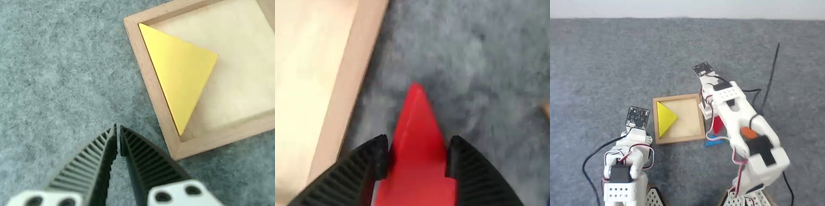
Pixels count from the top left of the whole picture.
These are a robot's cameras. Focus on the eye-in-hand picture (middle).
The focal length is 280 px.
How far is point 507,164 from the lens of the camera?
136mm

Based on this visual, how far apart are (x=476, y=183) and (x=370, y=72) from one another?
0.205ft

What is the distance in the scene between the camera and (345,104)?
0.12 metres

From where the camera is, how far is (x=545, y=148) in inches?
5.26

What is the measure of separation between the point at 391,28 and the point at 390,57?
0.01 meters

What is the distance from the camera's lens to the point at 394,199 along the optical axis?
0.12 metres

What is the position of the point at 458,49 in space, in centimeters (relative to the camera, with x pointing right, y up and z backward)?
(1.9, 2.2, -11.7)

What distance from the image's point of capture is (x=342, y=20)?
4.47 inches

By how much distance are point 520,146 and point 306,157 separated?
0.336 ft

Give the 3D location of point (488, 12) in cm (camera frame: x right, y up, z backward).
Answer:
(3.0, 3.7, -11.2)

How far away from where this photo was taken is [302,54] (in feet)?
0.39

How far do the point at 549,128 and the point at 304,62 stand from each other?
11.4cm

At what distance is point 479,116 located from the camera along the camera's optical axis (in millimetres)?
127

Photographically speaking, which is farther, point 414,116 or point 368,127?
point 368,127

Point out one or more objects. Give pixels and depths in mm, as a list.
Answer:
- red triangle (415, 138): 111 mm

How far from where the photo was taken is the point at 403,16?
0.371 ft

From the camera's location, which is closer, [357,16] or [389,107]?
[357,16]
